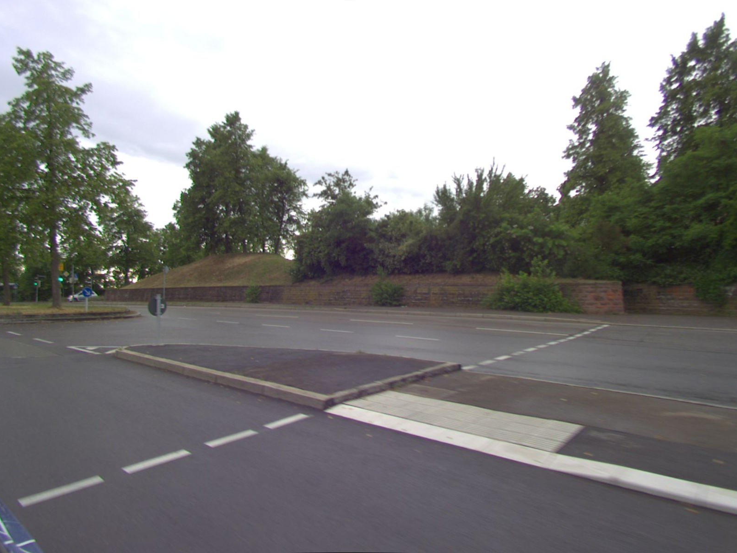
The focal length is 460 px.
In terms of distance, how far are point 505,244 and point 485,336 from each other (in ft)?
35.5

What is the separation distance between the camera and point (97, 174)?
21.2 m

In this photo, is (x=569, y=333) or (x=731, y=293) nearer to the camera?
(x=569, y=333)

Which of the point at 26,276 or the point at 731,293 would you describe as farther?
the point at 26,276

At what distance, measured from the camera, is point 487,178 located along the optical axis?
24.0m

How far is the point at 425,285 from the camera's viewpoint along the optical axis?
24.2 meters

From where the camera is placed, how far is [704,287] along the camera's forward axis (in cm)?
1923

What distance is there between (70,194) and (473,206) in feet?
61.7

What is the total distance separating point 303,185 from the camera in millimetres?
49728

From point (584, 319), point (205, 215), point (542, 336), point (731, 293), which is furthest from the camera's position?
point (205, 215)

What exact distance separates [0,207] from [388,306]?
19.5 meters

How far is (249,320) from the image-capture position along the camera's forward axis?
17698 millimetres

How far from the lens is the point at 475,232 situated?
23.4 meters

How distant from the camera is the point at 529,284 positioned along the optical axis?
20.2 metres

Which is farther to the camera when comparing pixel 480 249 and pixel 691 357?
pixel 480 249

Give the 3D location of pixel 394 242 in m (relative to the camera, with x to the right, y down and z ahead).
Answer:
(1.56, -1.96, 27.21)

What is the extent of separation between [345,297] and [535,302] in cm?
1146

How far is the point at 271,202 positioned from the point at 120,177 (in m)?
27.0

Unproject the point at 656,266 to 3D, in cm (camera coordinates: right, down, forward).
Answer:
(1328, -47, 2173)

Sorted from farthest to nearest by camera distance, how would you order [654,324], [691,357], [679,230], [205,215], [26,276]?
[26,276], [205,215], [679,230], [654,324], [691,357]

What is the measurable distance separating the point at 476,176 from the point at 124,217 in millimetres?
48469

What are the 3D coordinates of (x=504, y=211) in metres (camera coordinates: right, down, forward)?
(6.56, -3.07, 22.47)

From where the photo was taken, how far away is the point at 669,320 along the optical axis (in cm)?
1476
